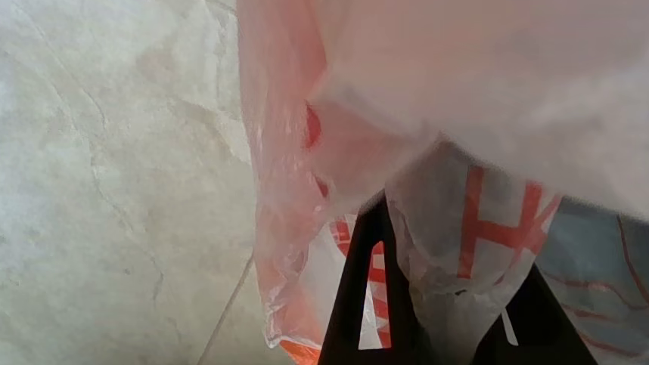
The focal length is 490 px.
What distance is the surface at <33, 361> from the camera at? 21.5 inches.
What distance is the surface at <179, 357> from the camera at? 20.7 inches.
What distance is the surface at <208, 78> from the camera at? 14.6 inches.
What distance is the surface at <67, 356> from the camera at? 21.2 inches.
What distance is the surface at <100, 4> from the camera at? 13.9 inches.
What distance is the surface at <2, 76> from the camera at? 15.2 inches.
